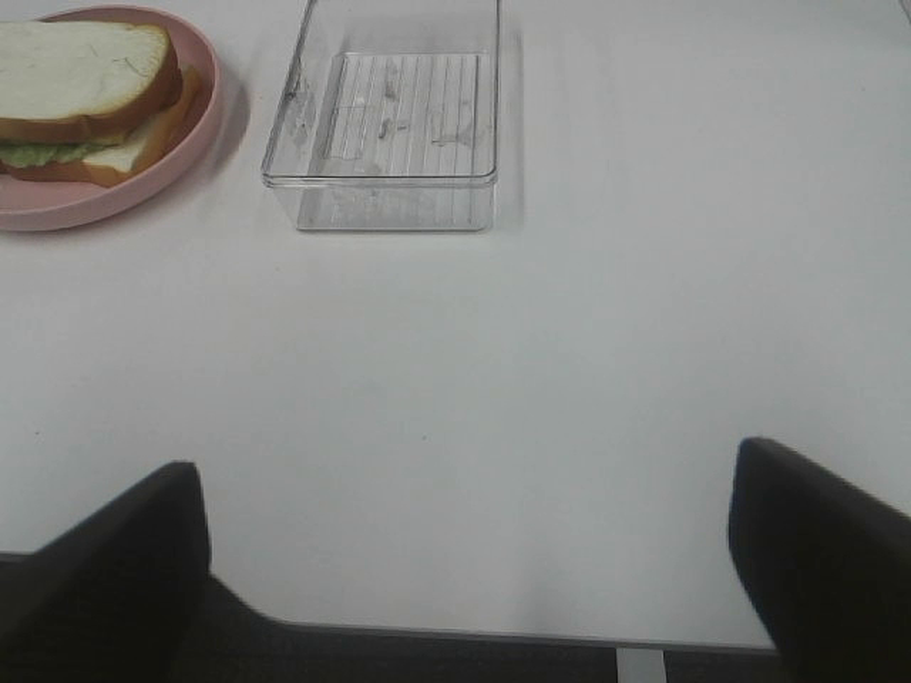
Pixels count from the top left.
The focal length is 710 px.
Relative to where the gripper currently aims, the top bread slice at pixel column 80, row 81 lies 22.4 centimeters to the left and 4.9 centimeters up.
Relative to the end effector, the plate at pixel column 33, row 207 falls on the left.
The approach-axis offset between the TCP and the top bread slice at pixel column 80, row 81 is 37.0 centimeters.
